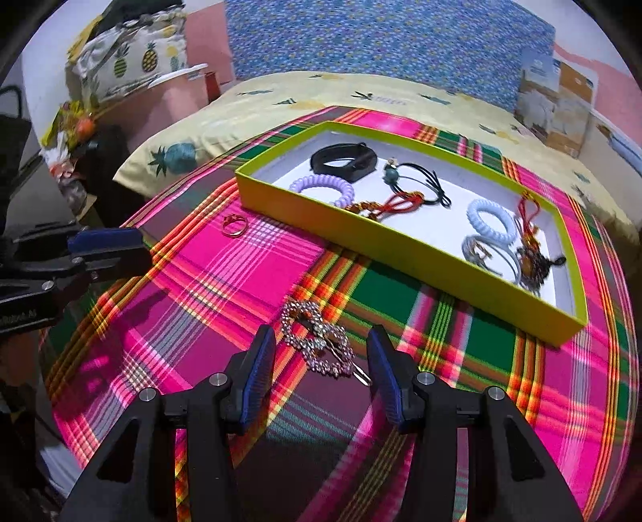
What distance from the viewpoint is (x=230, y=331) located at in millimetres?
128

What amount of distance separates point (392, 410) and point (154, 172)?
29.02 inches

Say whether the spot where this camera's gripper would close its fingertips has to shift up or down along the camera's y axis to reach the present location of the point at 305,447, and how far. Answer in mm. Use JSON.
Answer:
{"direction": "down", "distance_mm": 44}

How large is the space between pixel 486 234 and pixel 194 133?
65.6 centimetres

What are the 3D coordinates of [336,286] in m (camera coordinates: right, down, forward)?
(0.010, 0.010, 0.147)

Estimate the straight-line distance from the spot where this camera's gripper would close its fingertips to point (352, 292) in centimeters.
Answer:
3.3

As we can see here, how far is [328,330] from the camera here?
0.415ft

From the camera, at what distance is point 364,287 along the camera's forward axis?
0.147 m

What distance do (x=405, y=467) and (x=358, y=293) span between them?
101 mm

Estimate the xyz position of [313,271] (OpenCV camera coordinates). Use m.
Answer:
(-0.004, 0.001, 0.154)

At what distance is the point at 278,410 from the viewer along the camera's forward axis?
10.2 centimetres

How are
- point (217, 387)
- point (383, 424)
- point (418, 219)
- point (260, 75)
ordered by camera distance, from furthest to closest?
point (260, 75) > point (418, 219) > point (383, 424) > point (217, 387)

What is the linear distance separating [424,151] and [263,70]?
1.397m

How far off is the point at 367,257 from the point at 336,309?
4.4cm

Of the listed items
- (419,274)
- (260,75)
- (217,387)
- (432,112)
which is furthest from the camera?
(260,75)

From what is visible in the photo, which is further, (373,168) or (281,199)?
(373,168)

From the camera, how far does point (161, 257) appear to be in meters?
0.162

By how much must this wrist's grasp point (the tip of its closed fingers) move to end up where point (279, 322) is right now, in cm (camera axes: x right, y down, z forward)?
(-2.3, -0.8, 0.3)

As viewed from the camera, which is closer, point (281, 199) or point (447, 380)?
point (447, 380)

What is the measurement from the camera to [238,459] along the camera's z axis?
8.4cm

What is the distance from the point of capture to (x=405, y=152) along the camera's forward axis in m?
0.229

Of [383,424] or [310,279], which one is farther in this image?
[310,279]

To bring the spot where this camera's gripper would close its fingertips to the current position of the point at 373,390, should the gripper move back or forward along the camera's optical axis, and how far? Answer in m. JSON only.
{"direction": "back", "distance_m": 0.021}

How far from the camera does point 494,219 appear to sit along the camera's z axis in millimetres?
186

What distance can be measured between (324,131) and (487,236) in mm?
204

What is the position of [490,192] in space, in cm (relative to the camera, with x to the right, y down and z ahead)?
(17.6, -7.9, 20.1)

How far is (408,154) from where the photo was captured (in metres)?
0.229
